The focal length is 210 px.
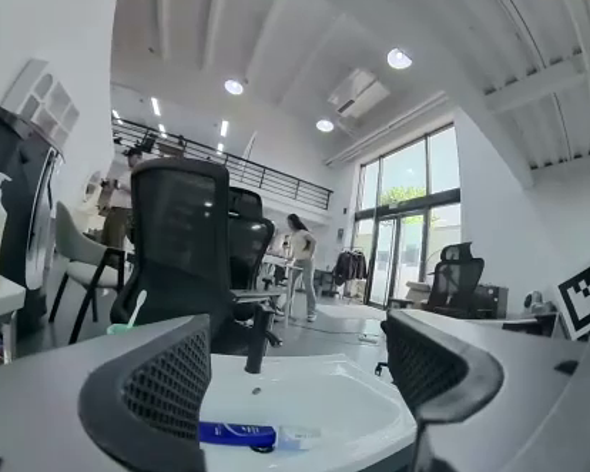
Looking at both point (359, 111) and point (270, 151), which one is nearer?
point (359, 111)

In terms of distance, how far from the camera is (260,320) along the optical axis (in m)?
0.53

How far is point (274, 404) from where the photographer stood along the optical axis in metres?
0.40

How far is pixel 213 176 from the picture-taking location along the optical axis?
51.3 cm

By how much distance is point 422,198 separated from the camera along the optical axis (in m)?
4.32

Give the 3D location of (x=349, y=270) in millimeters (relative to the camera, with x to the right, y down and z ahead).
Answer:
(1413, 905, 5491)

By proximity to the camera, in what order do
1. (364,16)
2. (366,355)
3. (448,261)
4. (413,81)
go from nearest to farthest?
(364,16) → (448,261) → (366,355) → (413,81)

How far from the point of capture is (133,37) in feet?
11.77

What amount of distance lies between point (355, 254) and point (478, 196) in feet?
10.67

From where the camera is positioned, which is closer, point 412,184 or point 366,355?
point 366,355

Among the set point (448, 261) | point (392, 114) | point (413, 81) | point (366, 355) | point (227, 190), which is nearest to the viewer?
point (227, 190)

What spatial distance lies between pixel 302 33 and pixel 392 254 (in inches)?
222.95

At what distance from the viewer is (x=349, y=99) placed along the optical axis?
14.709 feet

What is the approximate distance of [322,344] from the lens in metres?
2.17

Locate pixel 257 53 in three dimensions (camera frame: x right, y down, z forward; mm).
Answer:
(-1008, -4574, 4289)

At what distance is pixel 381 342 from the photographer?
95.35 inches

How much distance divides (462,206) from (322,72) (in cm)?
447.0

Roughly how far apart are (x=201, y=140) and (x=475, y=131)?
694.7 centimetres

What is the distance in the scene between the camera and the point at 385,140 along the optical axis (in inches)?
208.34

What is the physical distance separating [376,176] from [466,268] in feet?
16.86

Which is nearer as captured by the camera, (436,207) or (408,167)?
(436,207)

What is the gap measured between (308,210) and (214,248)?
20.968 feet

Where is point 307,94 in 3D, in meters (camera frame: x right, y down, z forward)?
(0.319, -3.949, 5.264)
